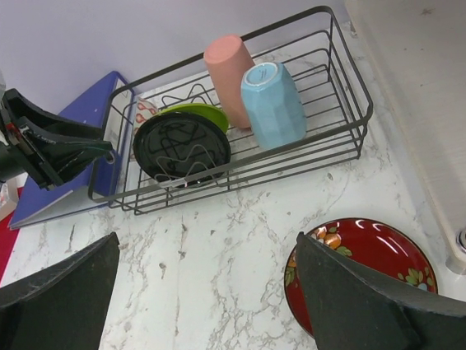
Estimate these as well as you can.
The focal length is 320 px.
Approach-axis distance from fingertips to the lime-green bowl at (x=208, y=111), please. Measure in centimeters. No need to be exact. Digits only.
33
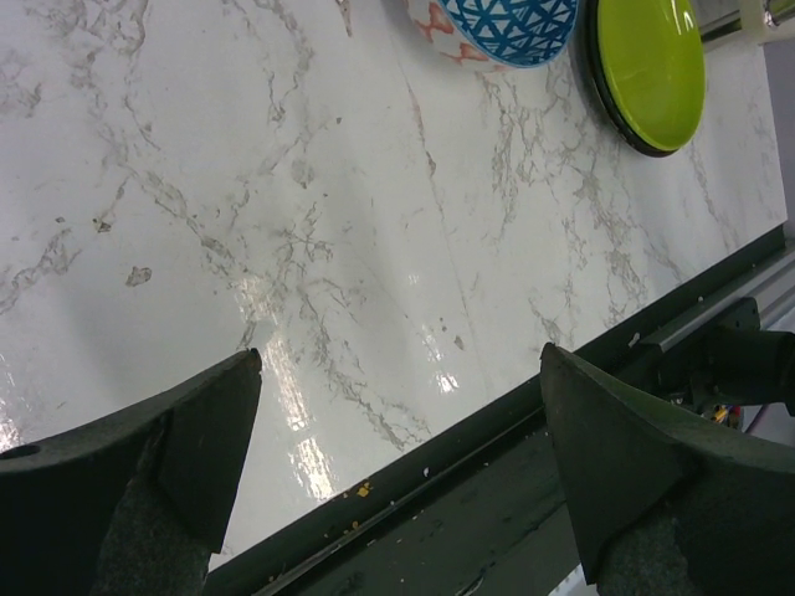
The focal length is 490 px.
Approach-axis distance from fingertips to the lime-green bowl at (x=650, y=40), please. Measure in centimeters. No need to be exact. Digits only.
34
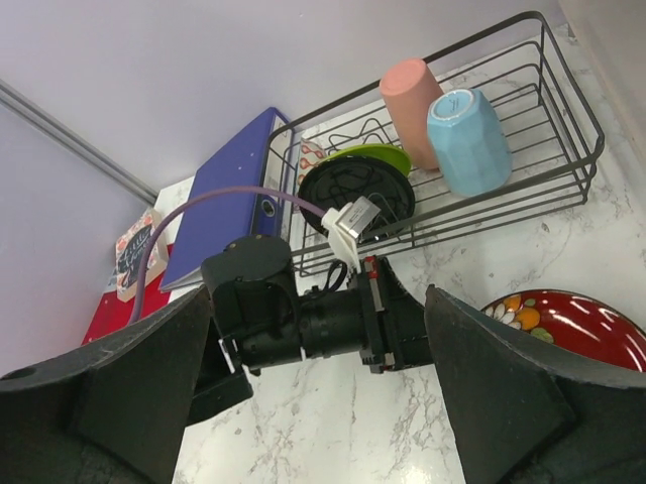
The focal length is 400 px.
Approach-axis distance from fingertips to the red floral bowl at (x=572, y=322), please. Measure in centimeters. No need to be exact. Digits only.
8
